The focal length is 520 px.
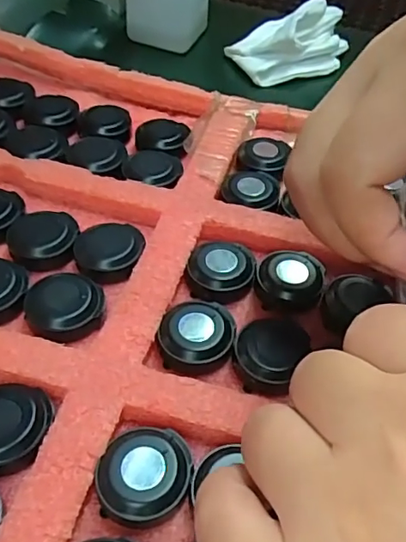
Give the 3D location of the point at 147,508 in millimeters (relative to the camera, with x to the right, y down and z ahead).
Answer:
(-17, 72, 159)

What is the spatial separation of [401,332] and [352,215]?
1.72 inches

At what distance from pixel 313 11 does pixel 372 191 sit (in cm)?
27.9

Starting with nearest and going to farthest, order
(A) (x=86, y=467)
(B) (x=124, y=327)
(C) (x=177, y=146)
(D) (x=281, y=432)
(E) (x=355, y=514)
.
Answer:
(E) (x=355, y=514)
(D) (x=281, y=432)
(A) (x=86, y=467)
(B) (x=124, y=327)
(C) (x=177, y=146)

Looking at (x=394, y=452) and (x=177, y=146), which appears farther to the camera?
(x=177, y=146)

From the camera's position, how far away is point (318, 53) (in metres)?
0.387

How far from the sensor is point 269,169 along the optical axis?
0.900ft

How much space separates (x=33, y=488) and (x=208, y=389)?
64 millimetres

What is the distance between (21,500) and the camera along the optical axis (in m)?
0.158

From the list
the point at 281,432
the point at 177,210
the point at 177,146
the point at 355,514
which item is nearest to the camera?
the point at 355,514

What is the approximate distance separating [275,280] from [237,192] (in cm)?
5.9

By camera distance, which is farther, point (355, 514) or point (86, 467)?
point (86, 467)

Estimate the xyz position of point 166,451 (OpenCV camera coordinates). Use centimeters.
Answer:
(-1.2, 5.8, 16.9)

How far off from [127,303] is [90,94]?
0.588 feet

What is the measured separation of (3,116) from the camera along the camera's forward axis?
0.292m

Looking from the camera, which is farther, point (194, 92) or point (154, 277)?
point (194, 92)

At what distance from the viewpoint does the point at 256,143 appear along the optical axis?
0.947 ft

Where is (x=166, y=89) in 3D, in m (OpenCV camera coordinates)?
(-0.022, -0.109, 0.319)

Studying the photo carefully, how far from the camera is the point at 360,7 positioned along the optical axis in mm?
480

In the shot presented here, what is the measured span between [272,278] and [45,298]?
0.093 m

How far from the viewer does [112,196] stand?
0.833ft

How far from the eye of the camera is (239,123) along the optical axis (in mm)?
303

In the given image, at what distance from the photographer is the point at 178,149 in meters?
0.287
